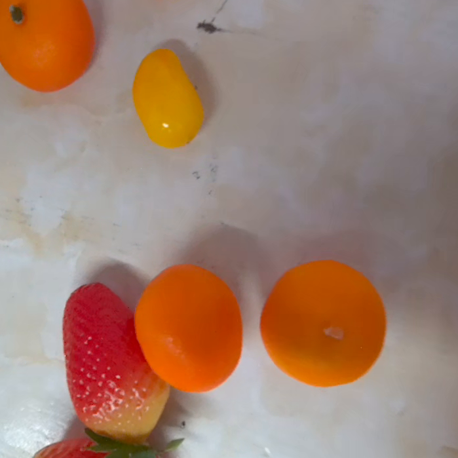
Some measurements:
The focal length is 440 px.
### A vertical line starts at the photo's centre and slides sideways. To reach a side edge without ever crossing the round orange tangerine located at (x=324, y=317), which way should it slide, right or left?
left

### If we cropped this photo down to only its right half, would the round orange tangerine located at (x=324, y=317) still be in it?
yes

